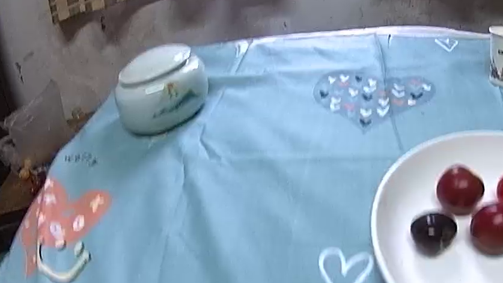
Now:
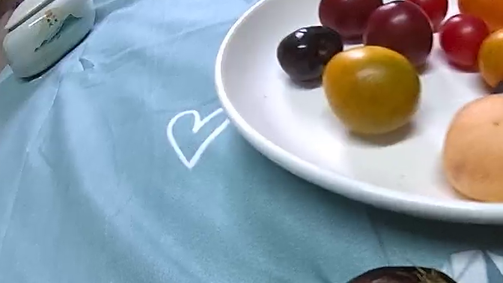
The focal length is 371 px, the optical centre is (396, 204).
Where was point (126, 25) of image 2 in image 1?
[246, 118]
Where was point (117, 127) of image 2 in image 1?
[267, 245]
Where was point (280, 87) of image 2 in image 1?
[411, 253]
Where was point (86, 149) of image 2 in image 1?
[239, 257]
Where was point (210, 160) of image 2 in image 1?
out of view
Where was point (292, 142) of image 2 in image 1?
out of view
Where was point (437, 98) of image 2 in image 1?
out of view
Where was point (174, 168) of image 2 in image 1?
out of view
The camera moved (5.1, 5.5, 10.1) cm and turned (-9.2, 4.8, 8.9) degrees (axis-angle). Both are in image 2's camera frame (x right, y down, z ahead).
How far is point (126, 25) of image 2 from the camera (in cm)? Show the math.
Match in image 1: (246, 118)
Lens distortion: too large to triangulate
Depth ≈ 28.5 cm
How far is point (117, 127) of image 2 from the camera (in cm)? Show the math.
Match in image 1: (267, 245)
Lens distortion: too large to triangulate
Depth ≈ 18.3 cm
